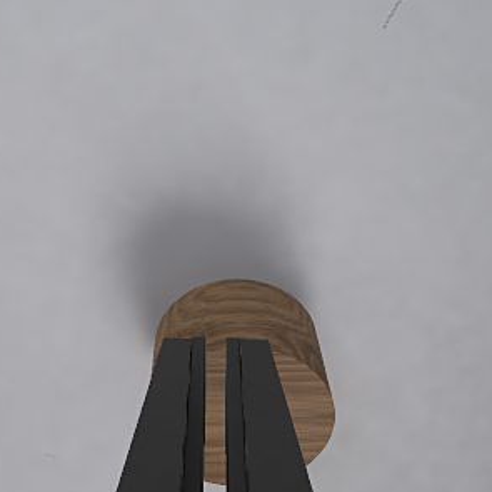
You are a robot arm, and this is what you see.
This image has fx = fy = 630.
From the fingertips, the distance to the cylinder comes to 89 millimeters.
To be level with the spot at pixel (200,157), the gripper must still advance 97 millimeters.
